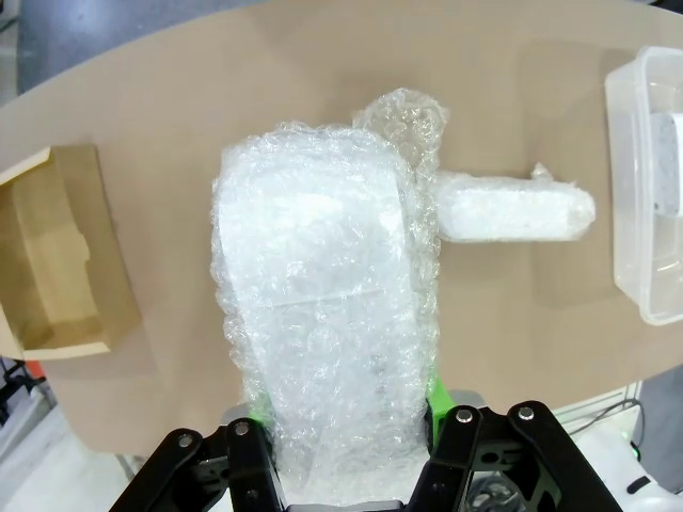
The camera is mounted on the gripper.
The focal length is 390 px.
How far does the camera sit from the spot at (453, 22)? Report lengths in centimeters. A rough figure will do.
37 cm
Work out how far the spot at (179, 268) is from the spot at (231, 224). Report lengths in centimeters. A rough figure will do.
40 cm
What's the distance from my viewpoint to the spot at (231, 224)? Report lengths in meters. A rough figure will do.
0.09 m
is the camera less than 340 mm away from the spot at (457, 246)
no
